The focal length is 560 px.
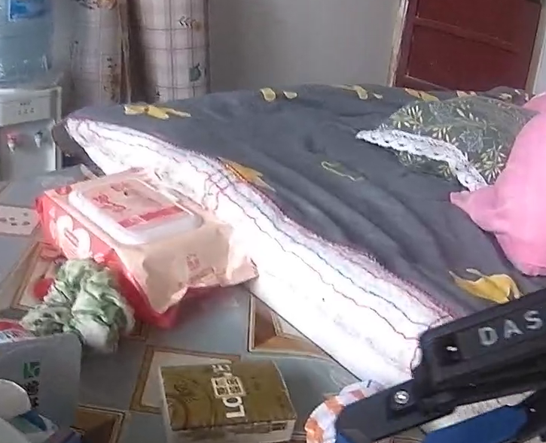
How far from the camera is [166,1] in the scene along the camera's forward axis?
1822 mm

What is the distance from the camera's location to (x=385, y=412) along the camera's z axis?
0.220 meters

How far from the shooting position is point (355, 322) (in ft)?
1.274

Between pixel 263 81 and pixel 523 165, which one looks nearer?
pixel 523 165

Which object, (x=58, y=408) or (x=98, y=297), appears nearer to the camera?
(x=58, y=408)

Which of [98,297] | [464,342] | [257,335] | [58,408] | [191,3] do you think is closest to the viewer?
[464,342]

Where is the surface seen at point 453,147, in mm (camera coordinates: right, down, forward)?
(240, -103, 723)

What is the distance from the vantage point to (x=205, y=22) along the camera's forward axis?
1.941 metres

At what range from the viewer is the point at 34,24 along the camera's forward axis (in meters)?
1.519

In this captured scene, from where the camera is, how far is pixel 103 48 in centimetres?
177.8

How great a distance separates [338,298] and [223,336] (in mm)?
90

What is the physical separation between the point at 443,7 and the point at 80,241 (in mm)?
2832

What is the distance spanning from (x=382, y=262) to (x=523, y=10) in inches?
102.04

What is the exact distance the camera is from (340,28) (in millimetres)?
2695

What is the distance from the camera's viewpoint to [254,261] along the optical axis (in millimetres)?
451

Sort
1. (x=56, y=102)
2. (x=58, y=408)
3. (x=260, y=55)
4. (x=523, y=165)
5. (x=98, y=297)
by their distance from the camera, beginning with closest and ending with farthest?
(x=58, y=408) → (x=98, y=297) → (x=523, y=165) → (x=56, y=102) → (x=260, y=55)

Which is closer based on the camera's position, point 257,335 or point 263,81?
point 257,335

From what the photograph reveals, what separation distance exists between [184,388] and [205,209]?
0.665 feet

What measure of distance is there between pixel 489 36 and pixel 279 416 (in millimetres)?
2804

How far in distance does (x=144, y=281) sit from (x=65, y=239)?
0.333 ft

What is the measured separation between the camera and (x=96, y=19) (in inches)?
67.84

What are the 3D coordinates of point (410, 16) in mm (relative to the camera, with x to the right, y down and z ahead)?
(773, -1149, 2924)

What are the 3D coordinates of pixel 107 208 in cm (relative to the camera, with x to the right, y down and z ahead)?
(-14.0, -1.3, 46.5)
